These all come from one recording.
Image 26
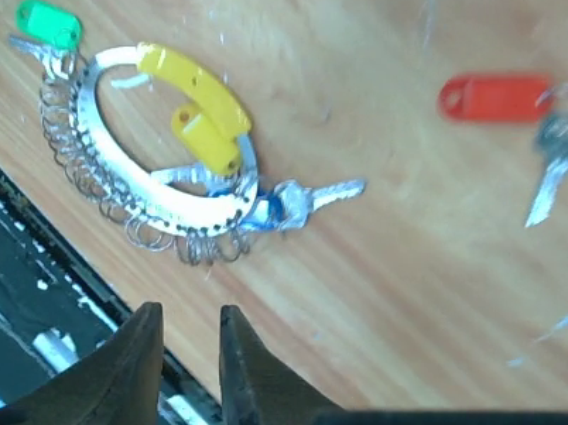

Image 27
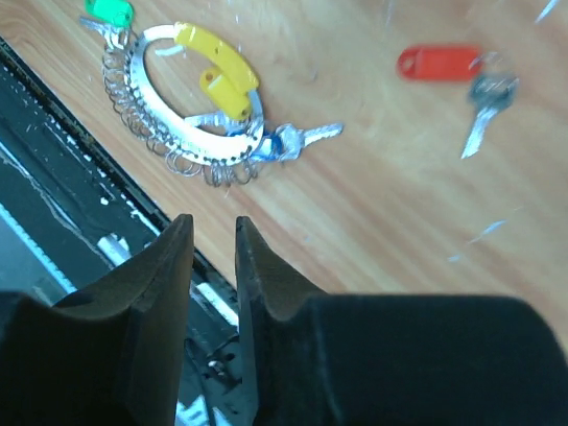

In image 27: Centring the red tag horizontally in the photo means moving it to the left.
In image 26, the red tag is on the right.
